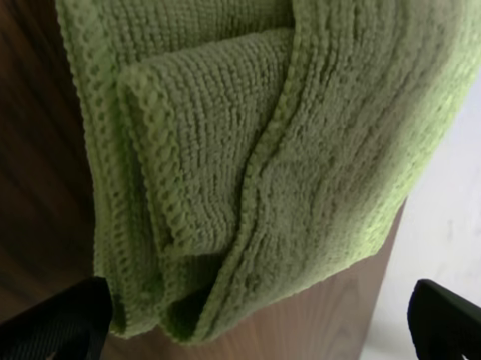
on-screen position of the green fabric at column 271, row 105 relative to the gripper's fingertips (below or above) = Above.
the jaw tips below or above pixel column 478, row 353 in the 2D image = Above.
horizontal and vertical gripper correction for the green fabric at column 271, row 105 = Right 0.2 in, up 2.1 in.
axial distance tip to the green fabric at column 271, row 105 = 0.3 in.
